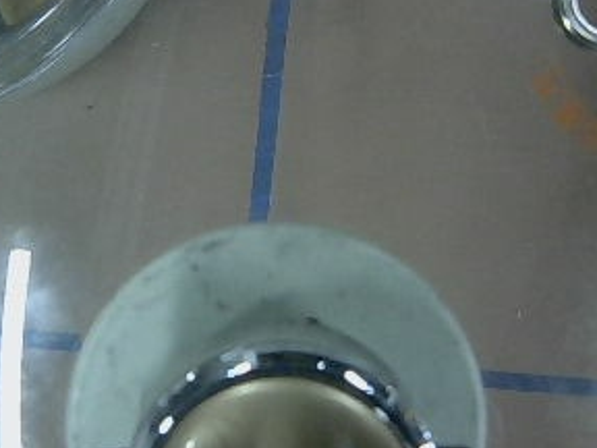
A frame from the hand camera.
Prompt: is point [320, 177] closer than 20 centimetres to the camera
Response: No

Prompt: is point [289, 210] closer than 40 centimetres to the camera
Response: No

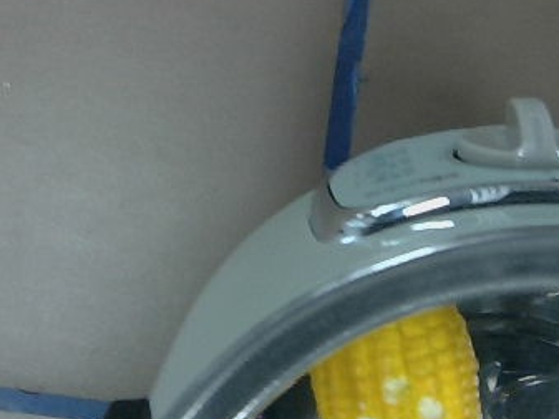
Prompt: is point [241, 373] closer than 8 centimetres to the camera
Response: No

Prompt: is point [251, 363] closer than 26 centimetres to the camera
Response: Yes

